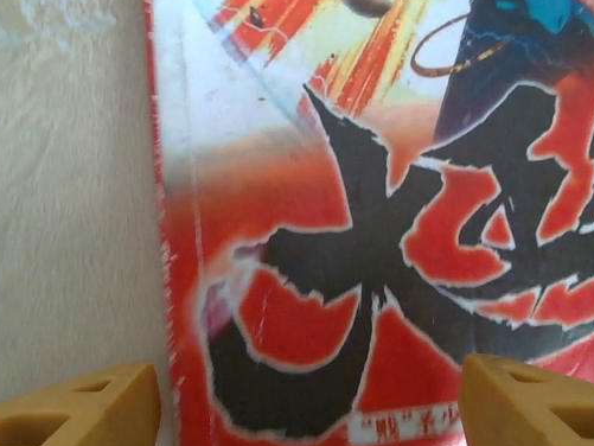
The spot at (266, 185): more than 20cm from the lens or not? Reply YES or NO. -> NO
